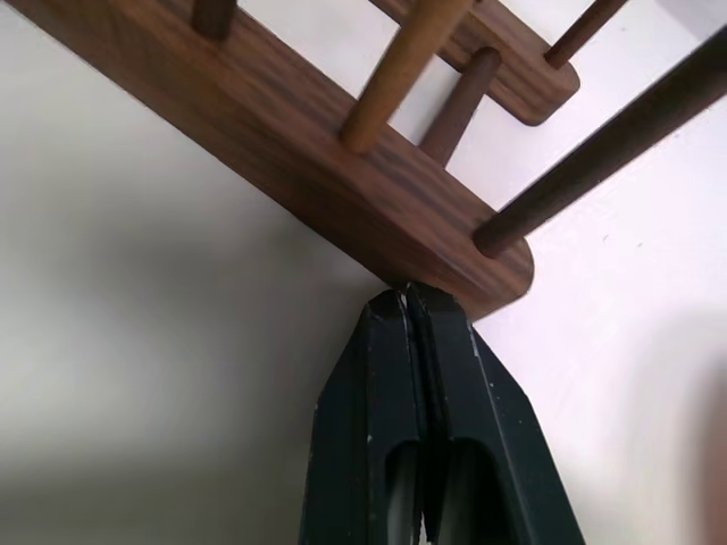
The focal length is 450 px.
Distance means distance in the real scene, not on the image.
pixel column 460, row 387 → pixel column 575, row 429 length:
6.2 cm.
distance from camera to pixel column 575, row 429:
10.6 cm.
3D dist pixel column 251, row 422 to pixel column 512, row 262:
6.3 cm.
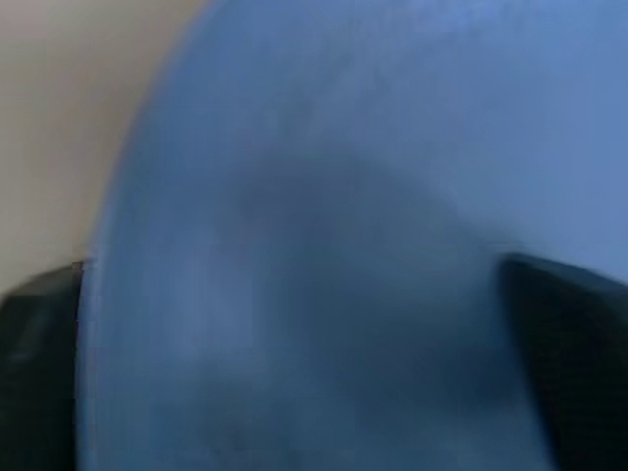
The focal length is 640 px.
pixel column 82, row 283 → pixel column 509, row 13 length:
9.0 cm.
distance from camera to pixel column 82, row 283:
8.4 cm.
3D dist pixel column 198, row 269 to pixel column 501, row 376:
4.8 cm.
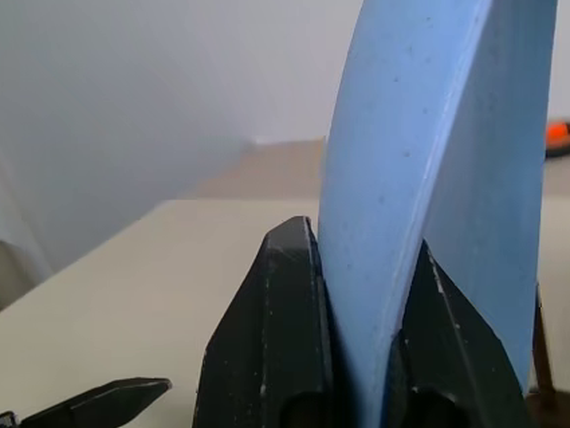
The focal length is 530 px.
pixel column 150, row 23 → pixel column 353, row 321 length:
90.2 cm.
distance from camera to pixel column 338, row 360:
6.6 cm.
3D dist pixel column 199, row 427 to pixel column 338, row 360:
1.9 cm.
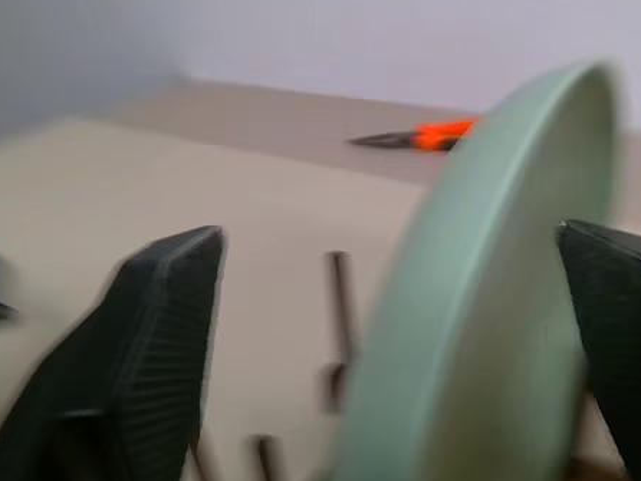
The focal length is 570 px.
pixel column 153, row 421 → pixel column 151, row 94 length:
82.2 cm.
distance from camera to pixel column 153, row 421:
6.7 cm.
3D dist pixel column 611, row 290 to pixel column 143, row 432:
6.6 cm.
